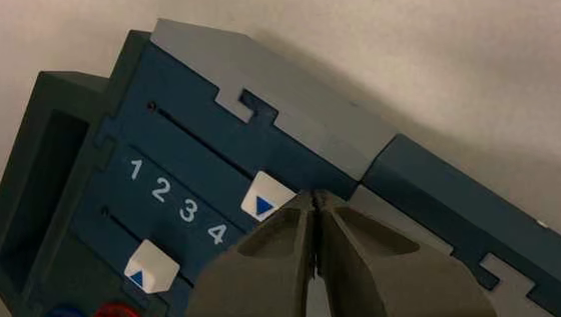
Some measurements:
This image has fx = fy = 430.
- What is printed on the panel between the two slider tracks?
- The white numbers 1, 2, 3 and 4 are printed between the two tracks.
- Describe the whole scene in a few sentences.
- A dark blue and grey device with interlocking panel edges lies at an angle on a pale surface. It has two white sliding knobs marked with blue triangles, each on a thin slot, and small parts of something blue and something red show at the bottom left. Dark gripper fingers reach in from the bottom edge, over part of the device.
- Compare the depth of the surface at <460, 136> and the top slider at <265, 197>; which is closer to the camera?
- The top slider at <265, 197>.
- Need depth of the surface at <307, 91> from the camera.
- 7.0 inches.
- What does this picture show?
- It shows a close-up, tilted view of a dark blue and grey panel with white sliders, with the gripper's fingers at the bottom of the frame.
